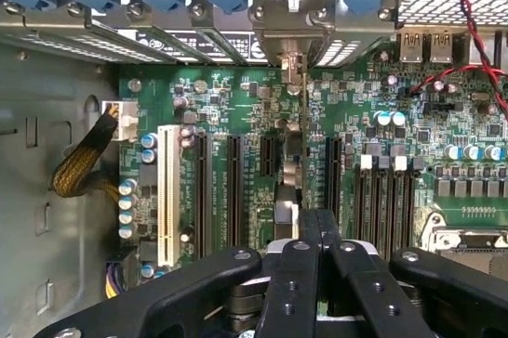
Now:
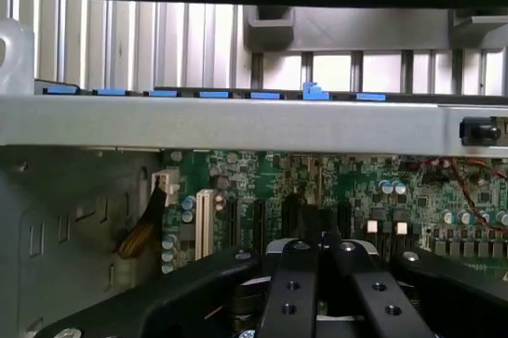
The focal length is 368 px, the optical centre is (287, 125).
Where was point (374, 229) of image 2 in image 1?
[368, 165]
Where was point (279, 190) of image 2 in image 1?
[257, 124]
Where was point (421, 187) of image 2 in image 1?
[421, 118]
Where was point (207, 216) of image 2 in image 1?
[171, 155]
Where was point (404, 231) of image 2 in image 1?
[403, 167]
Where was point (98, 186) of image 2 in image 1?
[20, 99]
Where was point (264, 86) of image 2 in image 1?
hidden
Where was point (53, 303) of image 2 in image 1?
out of view
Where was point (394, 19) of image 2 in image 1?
out of view
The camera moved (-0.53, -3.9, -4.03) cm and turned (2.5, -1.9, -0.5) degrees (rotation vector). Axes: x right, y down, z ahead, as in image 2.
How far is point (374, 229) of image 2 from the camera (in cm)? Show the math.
Match in image 1: (368, 165)
Lens distortion: small
Without the rotation = (368, 165) rotated by (-2.5, 1.9, 0.5) degrees = (381, 182)
Shift in y = 182 - 229 = -47 px
Pixels from centre = 182 - 125 = 57 px
Depth = (focal length * move down - pixels from centre * move ahead) / shift = (368 * (-3.9) - 57 * (-4.03)) / (-47) = (-1435.2 - (-229.71)) / (-47) = -1205.49 / (-47) = 25.6 cm
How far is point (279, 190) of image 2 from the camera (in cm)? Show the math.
Match in image 1: (257, 124)
Lens distortion: small
Without the rotation = (257, 124) rotated by (-2.5, 1.9, 0.5) degrees = (269, 140)
Shift in y = 140 - 190 = -50 px
Pixels from centre = 140 - 125 = 15 px
Depth = (focal length * move down - pixels from centre * move ahead) / shift = (368 * (-3.9) - 15 * (-4.03)) / (-50) = (-1435.2 - (-60.45)) / (-50) = -1374.75 / (-50) = 27.5 cm
